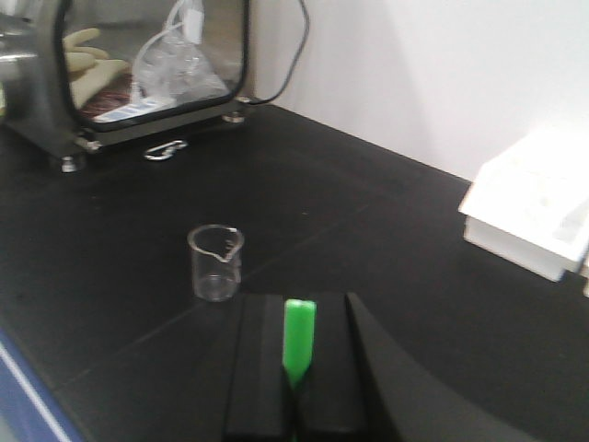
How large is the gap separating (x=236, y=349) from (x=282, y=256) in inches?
20.53

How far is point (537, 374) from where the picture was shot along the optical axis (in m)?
0.480

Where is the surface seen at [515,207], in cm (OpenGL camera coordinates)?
(33.1, -0.1, -70.0)

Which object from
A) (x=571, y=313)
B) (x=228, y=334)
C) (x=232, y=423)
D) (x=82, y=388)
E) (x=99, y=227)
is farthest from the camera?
(x=99, y=227)

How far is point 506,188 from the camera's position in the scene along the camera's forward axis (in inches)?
27.37

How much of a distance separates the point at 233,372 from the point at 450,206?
0.739 meters

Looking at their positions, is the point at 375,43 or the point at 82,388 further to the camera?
the point at 375,43

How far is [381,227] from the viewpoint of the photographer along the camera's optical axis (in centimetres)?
69.6

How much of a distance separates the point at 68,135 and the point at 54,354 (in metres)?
0.387

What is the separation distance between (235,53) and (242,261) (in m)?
0.514

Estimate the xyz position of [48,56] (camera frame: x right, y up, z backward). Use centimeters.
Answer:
(-34.7, 21.0, -63.9)

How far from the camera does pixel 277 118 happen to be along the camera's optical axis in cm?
106.7

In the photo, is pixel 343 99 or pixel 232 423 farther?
pixel 343 99

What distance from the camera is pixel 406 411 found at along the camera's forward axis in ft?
0.233

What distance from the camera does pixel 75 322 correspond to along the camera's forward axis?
479mm

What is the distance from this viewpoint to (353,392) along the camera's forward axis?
0.085 metres

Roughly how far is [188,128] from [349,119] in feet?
1.147

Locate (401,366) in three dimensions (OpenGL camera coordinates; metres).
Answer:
(0.019, -0.029, -0.085)

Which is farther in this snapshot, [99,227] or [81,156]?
[81,156]

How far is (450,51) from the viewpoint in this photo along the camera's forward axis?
81.8 cm

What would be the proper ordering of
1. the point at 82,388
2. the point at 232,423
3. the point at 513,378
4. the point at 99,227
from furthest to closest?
the point at 99,227 → the point at 513,378 → the point at 82,388 → the point at 232,423

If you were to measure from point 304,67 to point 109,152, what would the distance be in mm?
471

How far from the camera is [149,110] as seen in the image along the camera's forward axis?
846mm
